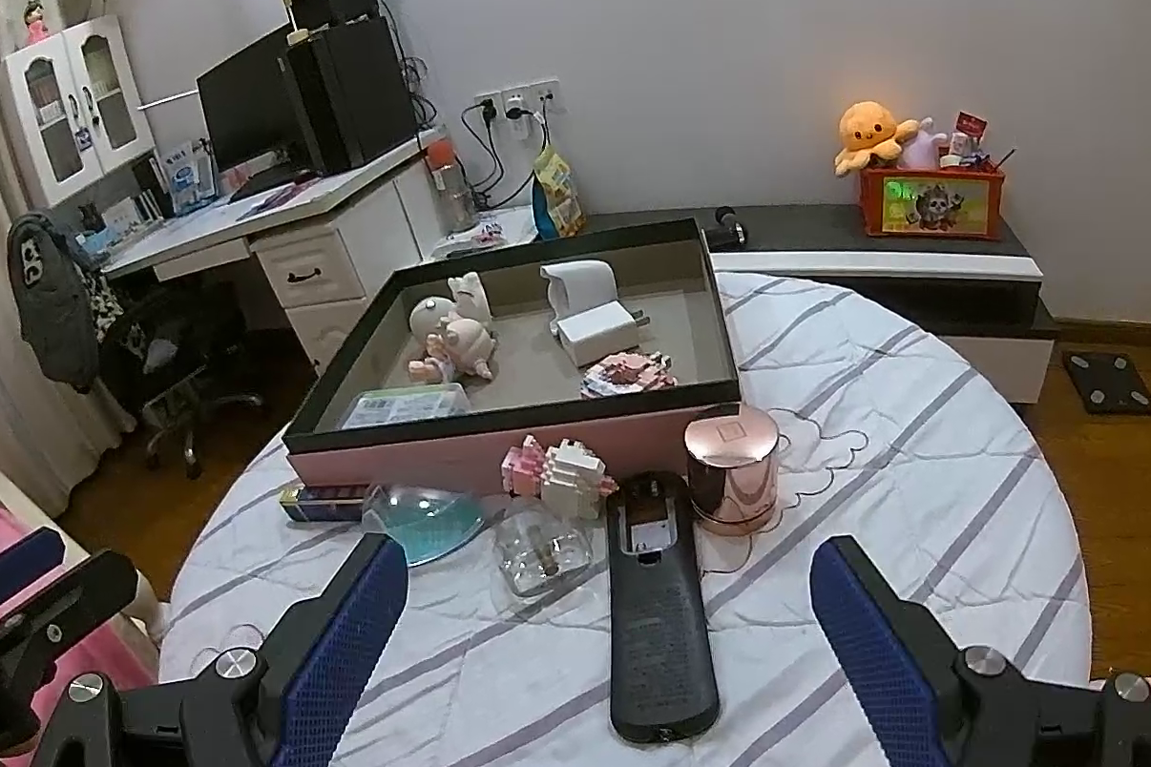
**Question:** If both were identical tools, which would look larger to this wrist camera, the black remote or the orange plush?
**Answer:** the black remote

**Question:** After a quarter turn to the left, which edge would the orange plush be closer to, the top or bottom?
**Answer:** top

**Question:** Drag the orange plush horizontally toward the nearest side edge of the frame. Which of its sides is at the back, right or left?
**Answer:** left

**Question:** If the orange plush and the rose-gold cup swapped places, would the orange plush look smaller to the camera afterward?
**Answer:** no

